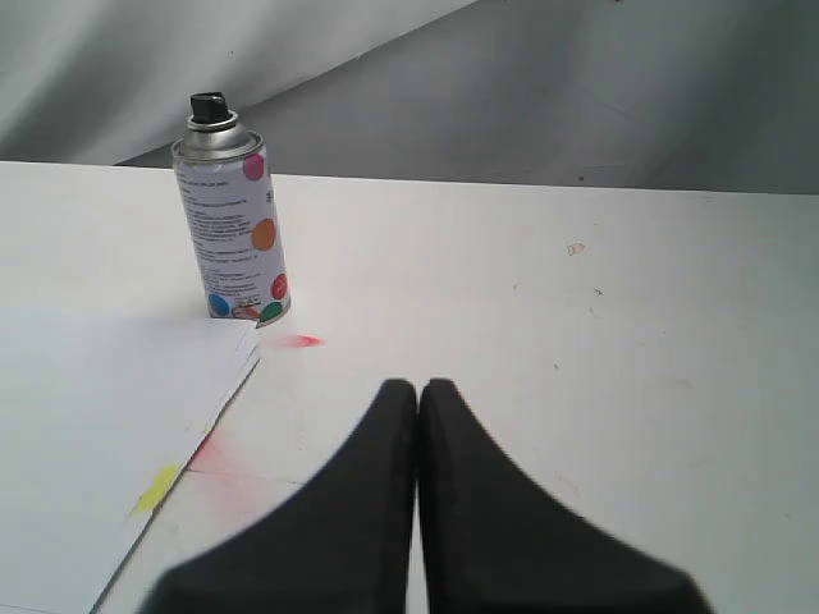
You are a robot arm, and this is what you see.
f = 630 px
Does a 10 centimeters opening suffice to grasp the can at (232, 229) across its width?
yes
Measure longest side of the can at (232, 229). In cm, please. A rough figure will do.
16 centimeters
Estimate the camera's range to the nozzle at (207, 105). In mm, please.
395 millimeters
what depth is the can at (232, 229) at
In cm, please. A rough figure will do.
42 centimeters
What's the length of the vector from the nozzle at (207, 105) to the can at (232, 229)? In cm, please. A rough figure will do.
8 centimeters
